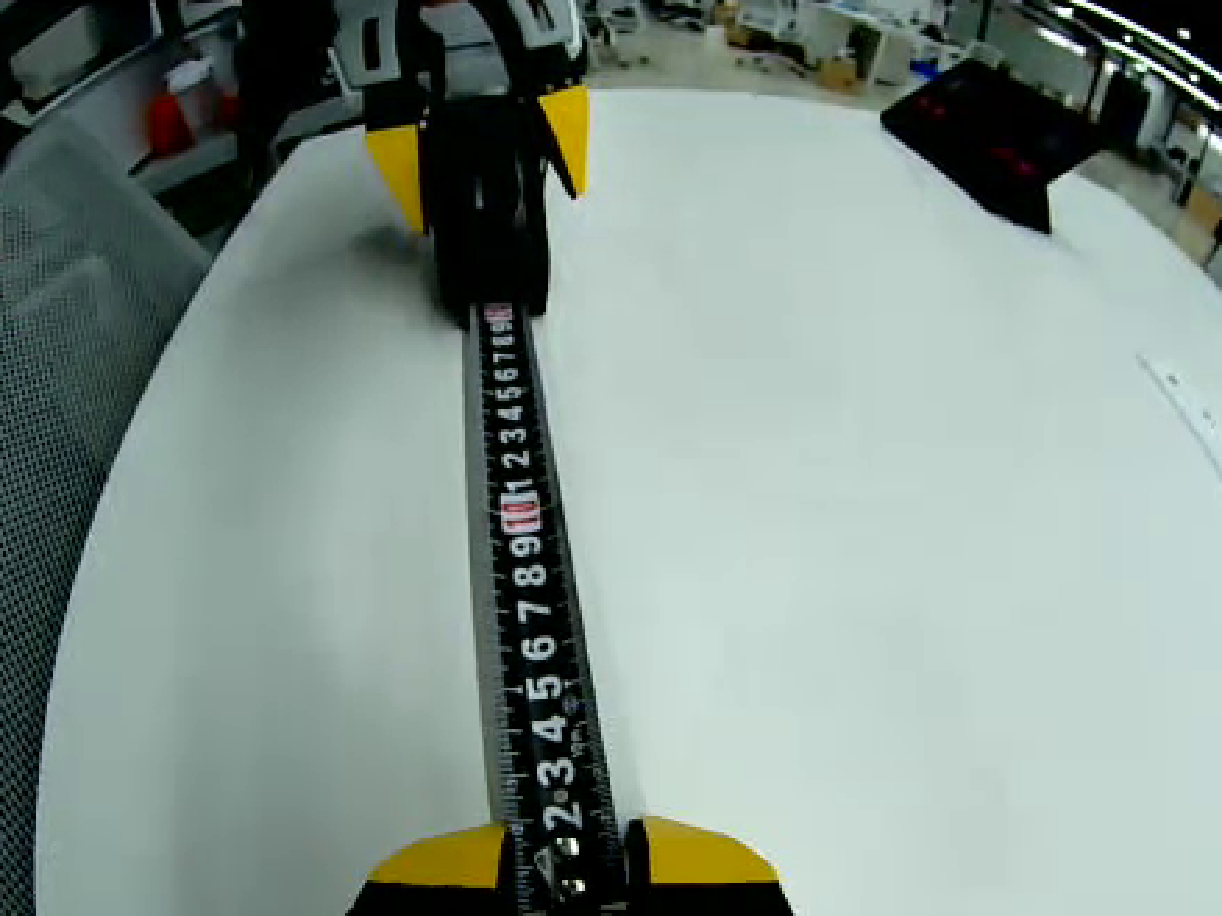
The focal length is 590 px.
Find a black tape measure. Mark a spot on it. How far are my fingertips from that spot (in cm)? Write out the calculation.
Where the fingertips would meet: pixel (591, 801), depth ≈ 12.5 cm
Black tape measure: pixel (546, 750), depth ≈ 12.3 cm
Forward = object depth - fingertip depth = 12.3 - 12.5 = -0.2 cm
Right of the fingertips ≈ -1.0 cm
Down from the fingertips ≈ -1.4 cm
Total distance = √(forward² + right² + down²) = √((-0.2)² + (-1.0)² + (-1.4)²) = 1.7 cm
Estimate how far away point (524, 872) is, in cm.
10.6
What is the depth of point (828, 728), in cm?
13.6
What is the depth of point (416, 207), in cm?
21.7
